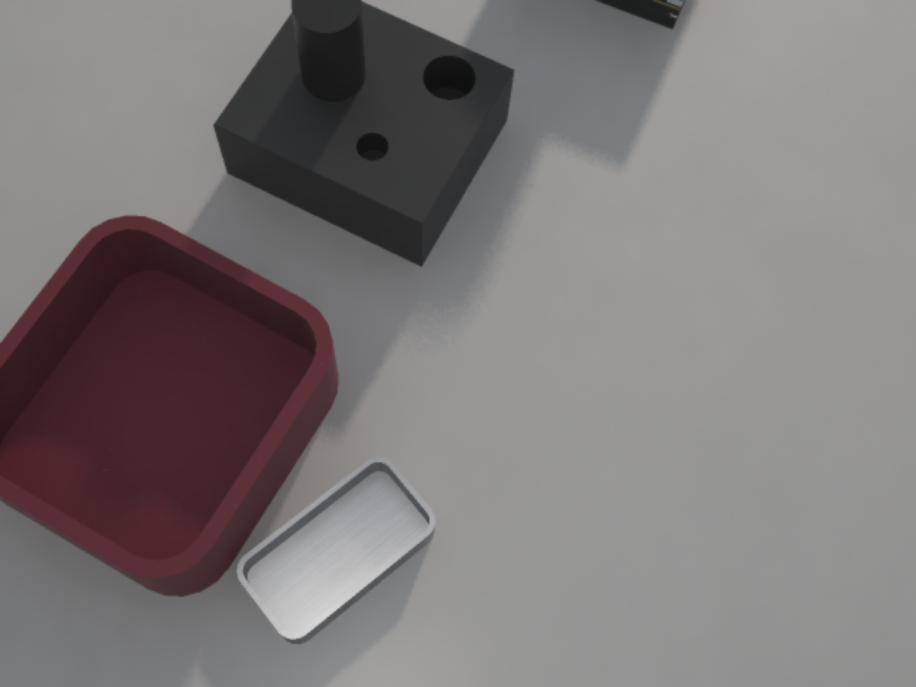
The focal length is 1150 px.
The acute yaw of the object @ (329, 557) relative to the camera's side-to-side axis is 40°.
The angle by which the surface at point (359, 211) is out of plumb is 0°.
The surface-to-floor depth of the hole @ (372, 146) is 0.015 metres.
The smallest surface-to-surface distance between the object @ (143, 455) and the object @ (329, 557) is 0.006 metres.
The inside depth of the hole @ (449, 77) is 0.025 metres.
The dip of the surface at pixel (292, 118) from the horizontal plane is 0°.
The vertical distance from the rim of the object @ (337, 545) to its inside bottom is 0.014 metres.
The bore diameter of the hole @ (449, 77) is 0.024 metres.
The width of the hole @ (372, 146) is 0.014 metres.
